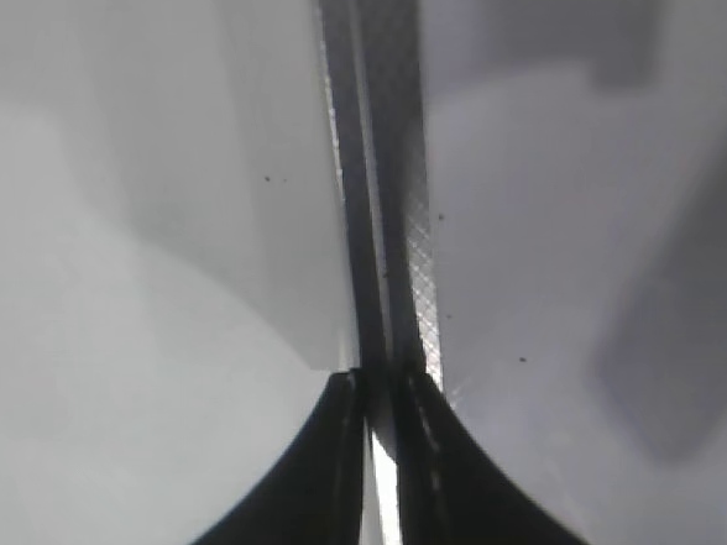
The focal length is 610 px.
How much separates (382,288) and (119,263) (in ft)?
0.17

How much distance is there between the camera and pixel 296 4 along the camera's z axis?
10.7 centimetres

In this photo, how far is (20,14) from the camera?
105 millimetres

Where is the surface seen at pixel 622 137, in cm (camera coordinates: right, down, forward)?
(5.1, -2.6, 11.9)

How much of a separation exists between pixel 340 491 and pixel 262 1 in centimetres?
8.2

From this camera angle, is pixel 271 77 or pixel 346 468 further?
pixel 271 77

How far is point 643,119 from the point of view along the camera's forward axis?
11.8 cm

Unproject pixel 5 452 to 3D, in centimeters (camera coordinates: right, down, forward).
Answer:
(-7.8, 3.9, 13.5)

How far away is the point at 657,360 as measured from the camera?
0.456 ft

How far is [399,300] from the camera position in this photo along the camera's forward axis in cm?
12.7

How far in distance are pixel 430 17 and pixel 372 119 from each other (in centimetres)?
2.0

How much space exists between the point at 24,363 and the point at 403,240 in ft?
0.27

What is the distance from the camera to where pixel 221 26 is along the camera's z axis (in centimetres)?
10.8

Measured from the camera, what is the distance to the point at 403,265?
0.408 ft

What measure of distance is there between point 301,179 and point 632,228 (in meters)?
0.07

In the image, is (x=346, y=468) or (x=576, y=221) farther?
(x=576, y=221)

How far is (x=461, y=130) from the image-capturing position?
116 mm

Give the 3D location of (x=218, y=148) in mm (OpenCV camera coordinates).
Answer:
(-28, -24, 117)

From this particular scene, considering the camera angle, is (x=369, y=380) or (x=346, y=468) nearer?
(x=346, y=468)

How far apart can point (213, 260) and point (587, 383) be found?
88mm

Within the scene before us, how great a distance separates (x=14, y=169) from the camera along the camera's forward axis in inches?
4.50
